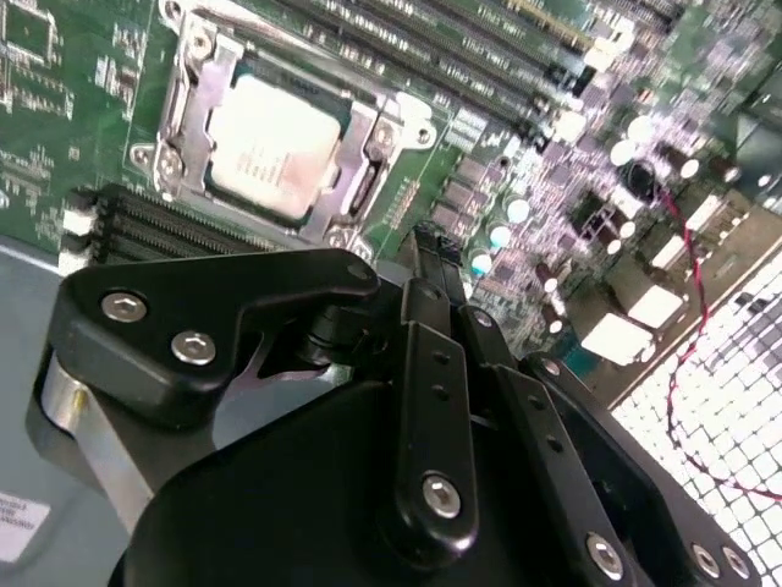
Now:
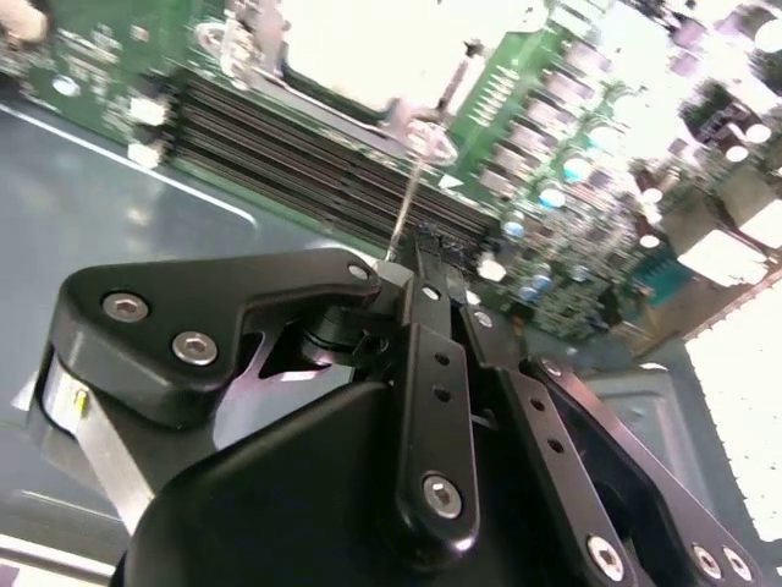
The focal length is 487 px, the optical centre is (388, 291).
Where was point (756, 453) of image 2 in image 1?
hidden
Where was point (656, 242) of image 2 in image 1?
[561, 327]
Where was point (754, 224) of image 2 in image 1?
[639, 308]
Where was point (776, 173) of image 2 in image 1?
[651, 262]
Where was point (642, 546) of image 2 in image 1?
on the gripper
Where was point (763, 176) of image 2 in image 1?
[641, 265]
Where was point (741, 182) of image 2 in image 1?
[624, 271]
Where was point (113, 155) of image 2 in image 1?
[41, 263]
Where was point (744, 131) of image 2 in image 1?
[618, 228]
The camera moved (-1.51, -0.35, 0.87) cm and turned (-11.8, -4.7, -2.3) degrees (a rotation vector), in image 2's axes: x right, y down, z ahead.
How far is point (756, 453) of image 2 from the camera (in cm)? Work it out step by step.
Match in image 1: hidden, so can't triangulate
Depth: about 15.0 cm
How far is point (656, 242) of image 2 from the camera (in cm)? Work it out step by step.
Match in image 1: (561, 327)
Lens distortion: small
Without the rotation = (561, 327) rotated by (11.8, 4.7, 2.3) degrees = (609, 234)
Shift in x = 609 - 656 = -47 px
Pixels from centre = 609 - 388 = 221 px
Depth = (focal length * move right - pixels from centre * move ahead) / shift = (487 * (-1.51) - 221 * 0.87) / (-47) = (-735.37 - 192.27) / (-47) = -927.64 / (-47) = 19.7 cm
